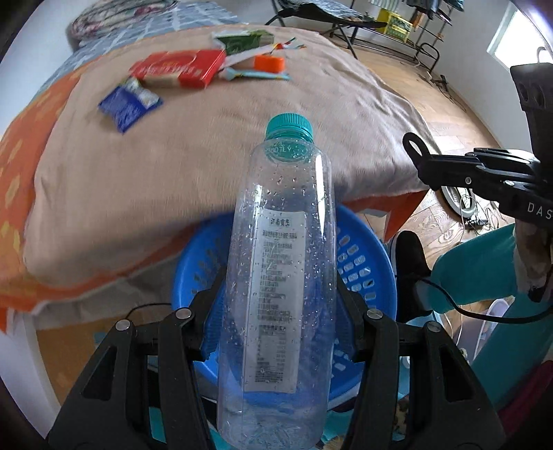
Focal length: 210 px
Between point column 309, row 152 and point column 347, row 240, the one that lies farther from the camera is point column 347, row 240.
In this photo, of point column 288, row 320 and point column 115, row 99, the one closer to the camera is point column 288, row 320.
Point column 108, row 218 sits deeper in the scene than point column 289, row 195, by 51 mm.
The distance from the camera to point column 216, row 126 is 206 mm.
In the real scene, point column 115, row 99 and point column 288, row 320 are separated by 309 mm, point to point.
